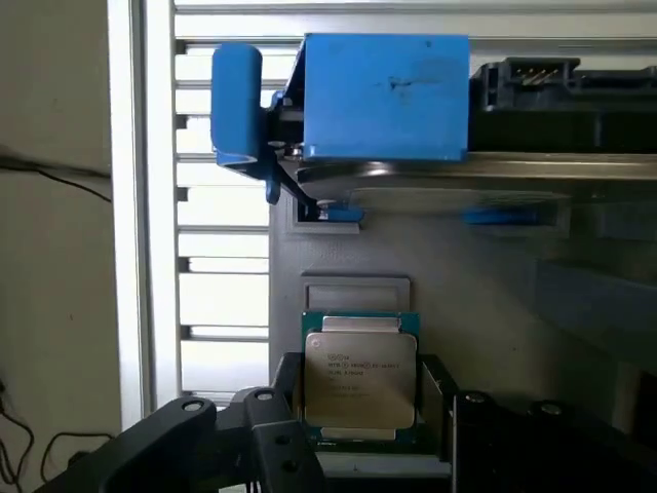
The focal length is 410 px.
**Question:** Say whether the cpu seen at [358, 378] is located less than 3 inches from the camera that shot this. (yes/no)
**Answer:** No.

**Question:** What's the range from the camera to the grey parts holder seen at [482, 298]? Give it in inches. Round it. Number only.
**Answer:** 9

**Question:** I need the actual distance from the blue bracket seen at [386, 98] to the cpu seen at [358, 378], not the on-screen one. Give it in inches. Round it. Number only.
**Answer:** 4

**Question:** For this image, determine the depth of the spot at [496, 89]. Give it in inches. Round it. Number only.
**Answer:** 3

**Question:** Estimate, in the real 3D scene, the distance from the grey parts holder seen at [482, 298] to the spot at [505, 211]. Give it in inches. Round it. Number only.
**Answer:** 2

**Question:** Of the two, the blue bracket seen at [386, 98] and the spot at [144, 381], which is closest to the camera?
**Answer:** blue bracket seen at [386, 98]

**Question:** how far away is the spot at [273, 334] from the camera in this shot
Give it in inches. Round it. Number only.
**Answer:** 9

